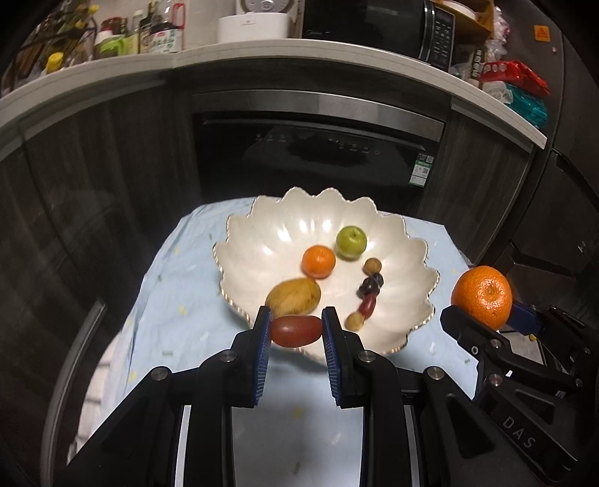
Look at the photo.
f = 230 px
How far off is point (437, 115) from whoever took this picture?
36.6 cm.

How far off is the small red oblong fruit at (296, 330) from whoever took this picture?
10.4 cm.

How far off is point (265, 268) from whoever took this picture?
32.2 cm.

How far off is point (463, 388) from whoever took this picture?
20.0 cm.

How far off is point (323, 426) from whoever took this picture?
18.4 cm.

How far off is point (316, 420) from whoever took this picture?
18.9 cm.

